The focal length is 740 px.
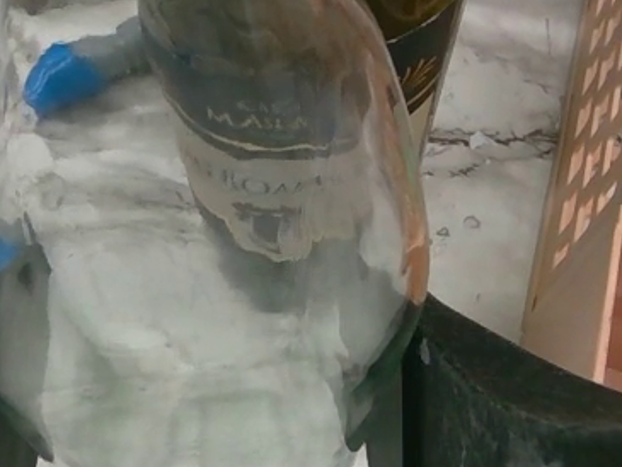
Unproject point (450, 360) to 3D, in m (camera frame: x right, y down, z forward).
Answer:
(0.016, 0.015, 0.090)

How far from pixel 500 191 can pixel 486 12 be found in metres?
0.091

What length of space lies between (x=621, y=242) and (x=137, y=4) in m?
0.153

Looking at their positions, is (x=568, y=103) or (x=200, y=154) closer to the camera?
(x=200, y=154)

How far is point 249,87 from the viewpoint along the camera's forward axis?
0.257ft

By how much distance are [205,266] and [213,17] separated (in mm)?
27

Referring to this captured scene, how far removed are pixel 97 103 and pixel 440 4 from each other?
0.278ft

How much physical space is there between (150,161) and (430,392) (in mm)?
41

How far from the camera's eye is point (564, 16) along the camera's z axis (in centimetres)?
33.4

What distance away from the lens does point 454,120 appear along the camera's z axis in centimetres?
30.8

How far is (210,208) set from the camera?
0.081m

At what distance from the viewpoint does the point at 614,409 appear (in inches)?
2.88

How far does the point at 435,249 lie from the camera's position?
0.283m

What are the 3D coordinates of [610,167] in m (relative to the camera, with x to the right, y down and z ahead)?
(0.084, -0.019, 0.218)

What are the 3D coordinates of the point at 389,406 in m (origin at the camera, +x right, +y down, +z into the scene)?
(0.010, 0.023, 0.105)

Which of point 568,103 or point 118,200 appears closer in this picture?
point 118,200

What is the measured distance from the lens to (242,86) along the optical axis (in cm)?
7.8

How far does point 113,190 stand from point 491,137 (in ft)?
0.810

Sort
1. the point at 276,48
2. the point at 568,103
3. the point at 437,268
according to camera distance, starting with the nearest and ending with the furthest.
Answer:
the point at 276,48, the point at 437,268, the point at 568,103

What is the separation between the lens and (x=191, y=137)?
79mm

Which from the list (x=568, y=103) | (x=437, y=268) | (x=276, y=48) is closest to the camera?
(x=276, y=48)

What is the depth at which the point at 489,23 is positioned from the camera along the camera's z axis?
33.0cm
